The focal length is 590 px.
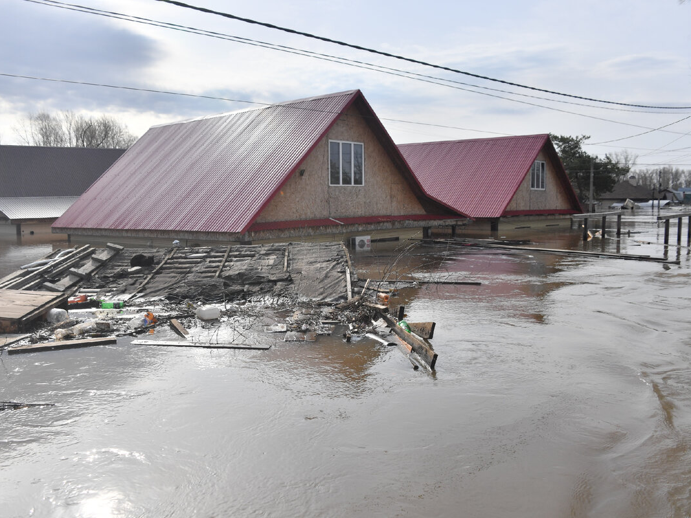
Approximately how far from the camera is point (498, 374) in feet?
24.5

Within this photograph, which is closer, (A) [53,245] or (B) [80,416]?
(B) [80,416]

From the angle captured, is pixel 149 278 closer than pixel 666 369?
No

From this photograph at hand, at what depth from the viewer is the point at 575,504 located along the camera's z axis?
4420 mm

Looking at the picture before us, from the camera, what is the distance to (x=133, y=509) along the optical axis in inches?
168

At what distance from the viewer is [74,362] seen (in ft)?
26.5

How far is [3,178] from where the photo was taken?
1657 inches

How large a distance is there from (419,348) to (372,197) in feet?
54.1

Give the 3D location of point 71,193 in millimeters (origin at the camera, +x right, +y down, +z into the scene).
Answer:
(-20831, -4949, 44445)

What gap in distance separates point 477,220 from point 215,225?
60.3 feet

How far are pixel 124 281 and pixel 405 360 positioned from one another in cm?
818

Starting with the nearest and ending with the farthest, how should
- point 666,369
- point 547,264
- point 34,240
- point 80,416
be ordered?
point 80,416 < point 666,369 < point 547,264 < point 34,240

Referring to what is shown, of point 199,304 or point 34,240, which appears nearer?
point 199,304

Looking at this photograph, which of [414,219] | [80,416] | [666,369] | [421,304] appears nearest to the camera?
[80,416]

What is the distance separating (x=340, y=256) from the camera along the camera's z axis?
43.9 feet

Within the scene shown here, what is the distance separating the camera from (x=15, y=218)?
37.1 m

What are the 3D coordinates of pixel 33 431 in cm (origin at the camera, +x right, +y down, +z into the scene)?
(-303, 167, 566)

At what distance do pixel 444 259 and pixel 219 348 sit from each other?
12.2 m

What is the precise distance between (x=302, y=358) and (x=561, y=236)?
2603cm

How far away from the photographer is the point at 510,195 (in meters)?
32.3

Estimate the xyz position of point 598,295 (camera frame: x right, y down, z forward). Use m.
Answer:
(5.45, 0.79, 12.90)

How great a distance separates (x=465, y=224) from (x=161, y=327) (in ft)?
73.8

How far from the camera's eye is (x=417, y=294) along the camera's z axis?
13186mm
